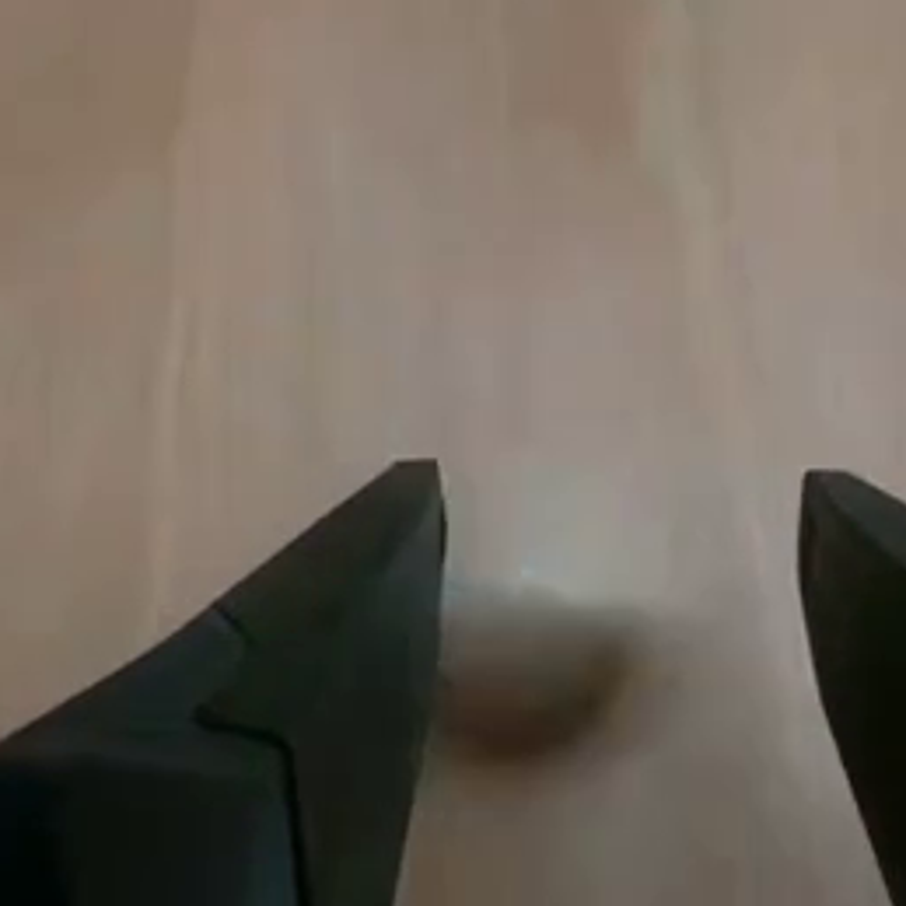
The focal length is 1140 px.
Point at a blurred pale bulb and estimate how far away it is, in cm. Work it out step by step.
Position in the image: (529, 666)
Edges: (536, 766), (551, 591)
Apparent size = √((551 - 536)² + (766 - 591)²) = 176 px
Real size ≈ 2.0 cm
Distance = focal length × real size / apparent size = 1140 × 2.0 / 176 = 13.0 cm
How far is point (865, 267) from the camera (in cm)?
15.5
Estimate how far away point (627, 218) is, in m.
0.157
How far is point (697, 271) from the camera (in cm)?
15.4
